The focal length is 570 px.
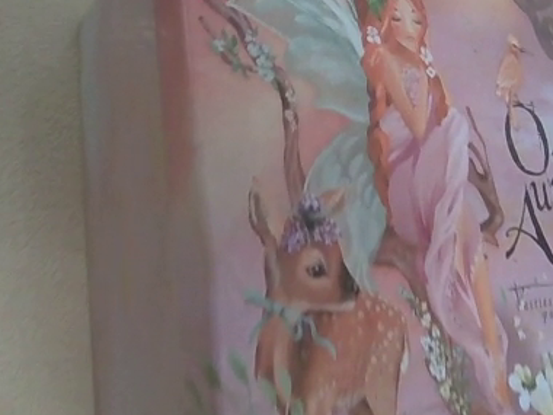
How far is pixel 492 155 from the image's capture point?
7.39 inches

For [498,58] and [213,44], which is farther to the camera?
[498,58]

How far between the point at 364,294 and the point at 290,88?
0.054 metres

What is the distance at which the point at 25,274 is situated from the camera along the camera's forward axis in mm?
176

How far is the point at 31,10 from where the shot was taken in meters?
0.197

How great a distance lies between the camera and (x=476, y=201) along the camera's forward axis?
177 mm

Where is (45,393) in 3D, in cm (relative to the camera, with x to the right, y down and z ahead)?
(-7.1, 5.7, 17.2)

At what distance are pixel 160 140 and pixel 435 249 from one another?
82 millimetres

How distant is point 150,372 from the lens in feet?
0.456

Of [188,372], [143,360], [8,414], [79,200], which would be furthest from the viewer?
[79,200]

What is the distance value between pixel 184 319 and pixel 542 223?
135 mm

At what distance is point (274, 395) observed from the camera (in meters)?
0.120

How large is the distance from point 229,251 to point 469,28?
0.421 ft

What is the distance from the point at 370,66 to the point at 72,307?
4.71 inches

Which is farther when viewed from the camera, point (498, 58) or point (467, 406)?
point (498, 58)

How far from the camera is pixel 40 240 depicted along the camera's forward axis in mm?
181

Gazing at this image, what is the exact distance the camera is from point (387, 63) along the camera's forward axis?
0.542 feet

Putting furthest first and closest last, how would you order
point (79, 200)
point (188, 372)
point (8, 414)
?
point (79, 200) → point (8, 414) → point (188, 372)

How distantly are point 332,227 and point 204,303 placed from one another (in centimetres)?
3.8

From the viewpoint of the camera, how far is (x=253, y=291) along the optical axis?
0.401ft

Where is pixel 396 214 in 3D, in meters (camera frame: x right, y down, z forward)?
(0.032, 0.002, 0.154)

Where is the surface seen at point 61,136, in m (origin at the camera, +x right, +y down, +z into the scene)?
(-0.074, -0.024, 0.193)

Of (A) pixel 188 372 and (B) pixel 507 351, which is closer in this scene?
(A) pixel 188 372
